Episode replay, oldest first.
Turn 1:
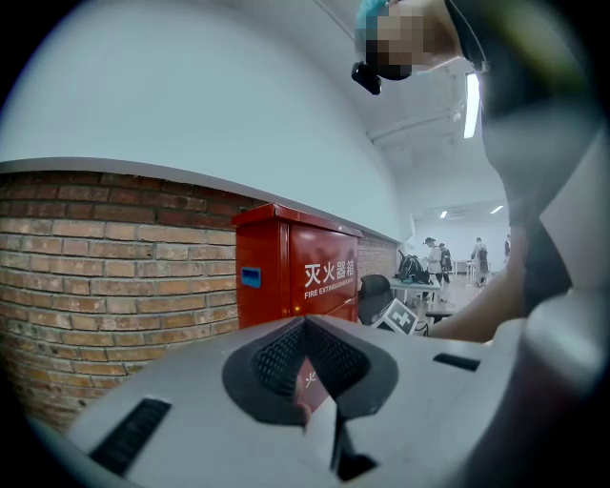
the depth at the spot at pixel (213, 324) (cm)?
Roughly 45.5 centimeters from the viewpoint.

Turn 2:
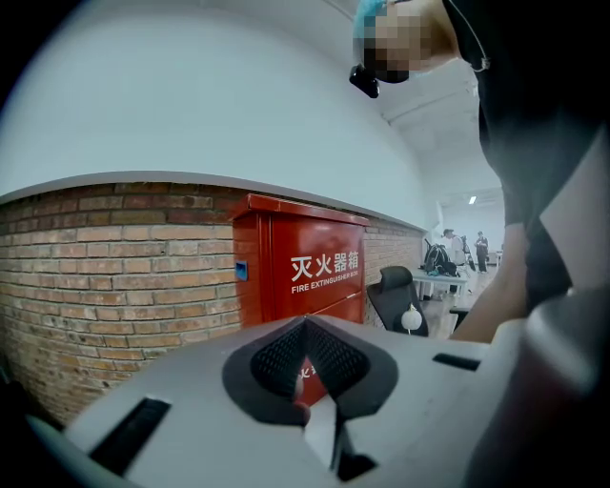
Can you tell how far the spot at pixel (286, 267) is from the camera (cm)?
I'd estimate 24.7 centimeters.

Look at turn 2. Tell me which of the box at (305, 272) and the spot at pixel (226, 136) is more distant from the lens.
The spot at pixel (226, 136) lies farther out.

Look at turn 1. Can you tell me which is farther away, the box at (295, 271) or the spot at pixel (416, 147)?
Farther: the spot at pixel (416, 147)

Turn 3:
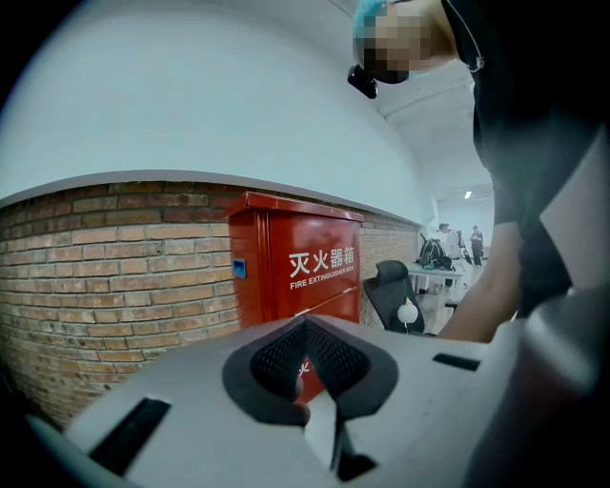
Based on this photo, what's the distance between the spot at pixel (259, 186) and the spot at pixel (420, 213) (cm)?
Close to 295.3 centimeters.

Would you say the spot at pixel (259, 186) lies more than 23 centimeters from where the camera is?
yes

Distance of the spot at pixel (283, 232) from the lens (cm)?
Depth: 24.9 centimeters.

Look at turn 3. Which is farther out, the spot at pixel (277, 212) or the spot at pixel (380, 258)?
The more distant is the spot at pixel (380, 258).

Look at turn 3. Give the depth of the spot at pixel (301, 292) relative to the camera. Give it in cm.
The spot at pixel (301, 292) sits about 27.3 centimeters away.

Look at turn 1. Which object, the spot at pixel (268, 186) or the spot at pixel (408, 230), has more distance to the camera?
Probably the spot at pixel (408, 230).

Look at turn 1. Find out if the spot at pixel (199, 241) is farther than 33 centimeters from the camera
yes

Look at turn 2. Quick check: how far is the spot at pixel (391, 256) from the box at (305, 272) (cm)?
I get 150.9 centimeters.

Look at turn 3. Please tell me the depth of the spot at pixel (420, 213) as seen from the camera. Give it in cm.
The depth is 226.0 centimeters.

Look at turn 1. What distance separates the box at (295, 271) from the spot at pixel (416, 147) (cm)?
The distance is about 314.0 centimeters.

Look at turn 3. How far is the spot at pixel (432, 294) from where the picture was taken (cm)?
244.8 centimeters, roughly.

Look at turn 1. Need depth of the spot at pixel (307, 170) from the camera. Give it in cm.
Approximately 68.0 centimeters.

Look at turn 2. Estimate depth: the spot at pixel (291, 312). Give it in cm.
Close to 25.0 centimeters.

